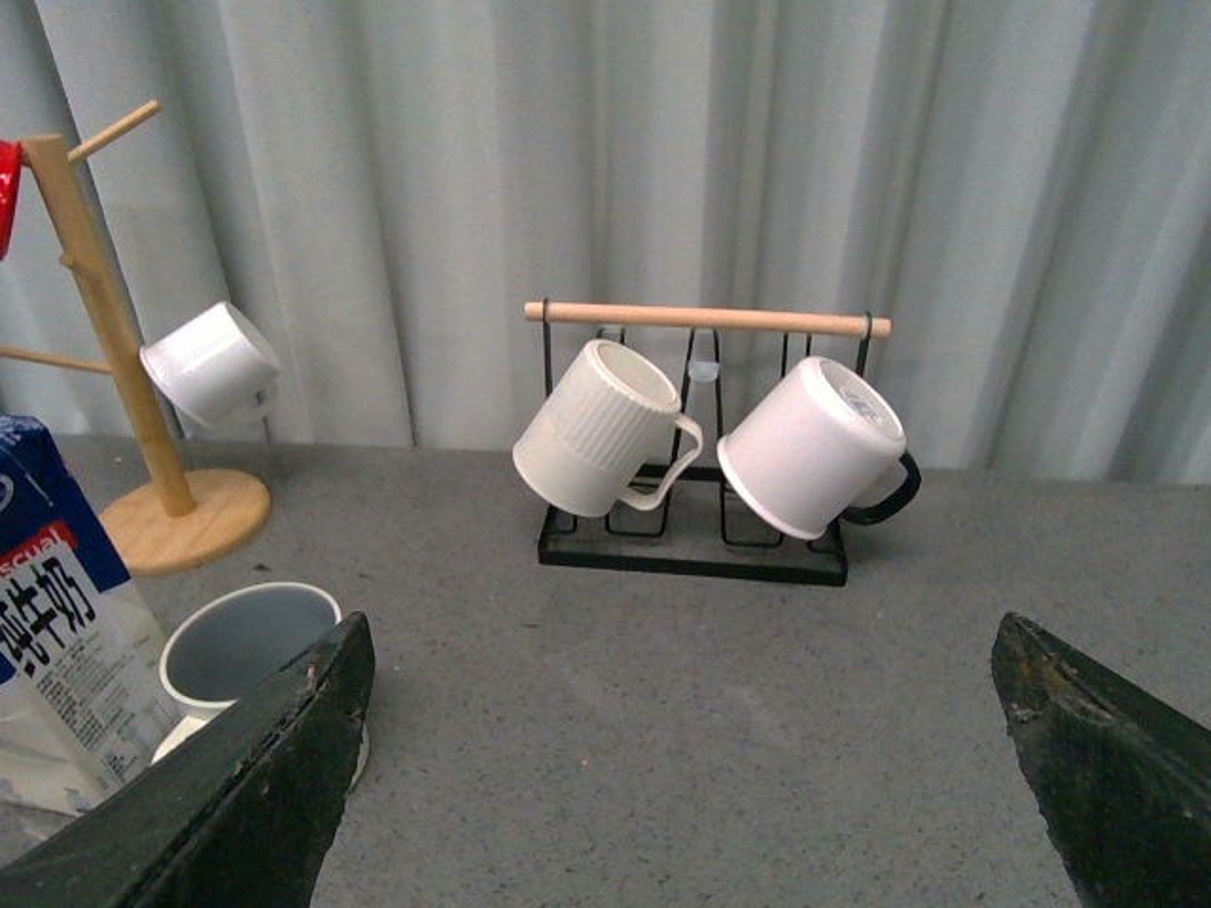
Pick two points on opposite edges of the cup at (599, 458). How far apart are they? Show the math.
Real span ≈ 11.5 cm
Endpoints: (563, 510), (662, 371)
Apparent span = √((662 - 563)² + (510 - 371)²) = 171 px
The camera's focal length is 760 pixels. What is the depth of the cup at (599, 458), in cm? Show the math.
Depth = focal length × real span / apparent span = 760 × 11.5 / 171 = 51.1 cm
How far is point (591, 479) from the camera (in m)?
0.496
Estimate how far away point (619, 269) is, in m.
0.635
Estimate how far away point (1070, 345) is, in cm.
64.6
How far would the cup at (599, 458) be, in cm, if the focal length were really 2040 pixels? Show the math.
Depth = focal length × real span / apparent span = 2040 × 11.5 / 171 = 137.2 cm
